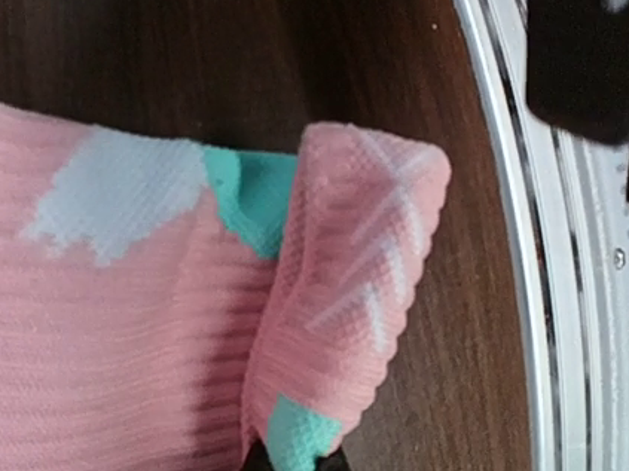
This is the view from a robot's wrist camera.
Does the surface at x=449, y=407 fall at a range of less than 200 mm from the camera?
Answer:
Yep.
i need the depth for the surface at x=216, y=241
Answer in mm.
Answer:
The depth is 93 mm.
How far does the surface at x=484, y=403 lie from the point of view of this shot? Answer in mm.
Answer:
I'd estimate 149 mm.
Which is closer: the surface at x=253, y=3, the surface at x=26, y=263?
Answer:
The surface at x=26, y=263 is closer to the camera.
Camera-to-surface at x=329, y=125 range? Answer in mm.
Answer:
Roughly 89 mm.
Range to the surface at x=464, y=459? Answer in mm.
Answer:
Estimated at 143 mm.
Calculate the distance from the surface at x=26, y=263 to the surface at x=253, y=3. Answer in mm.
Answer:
Straight line: 78 mm.
